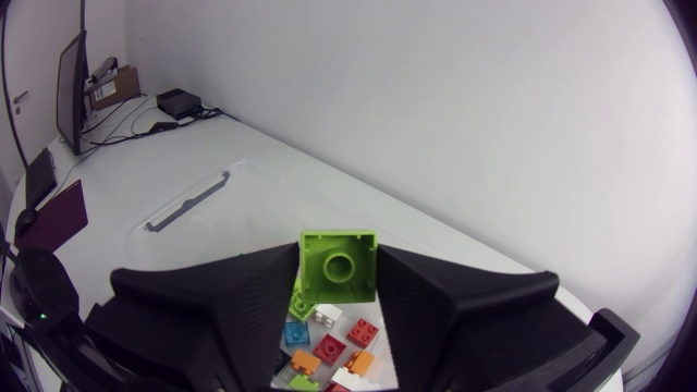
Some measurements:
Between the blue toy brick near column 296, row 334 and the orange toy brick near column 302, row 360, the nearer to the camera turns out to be the orange toy brick.
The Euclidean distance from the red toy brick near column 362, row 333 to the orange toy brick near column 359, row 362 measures 4.5 cm.
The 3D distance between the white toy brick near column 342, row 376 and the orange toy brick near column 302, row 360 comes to 5.1 cm.
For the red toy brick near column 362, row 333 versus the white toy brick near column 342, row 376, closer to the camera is the white toy brick.
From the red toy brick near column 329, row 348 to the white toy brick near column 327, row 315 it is 4.6 cm.
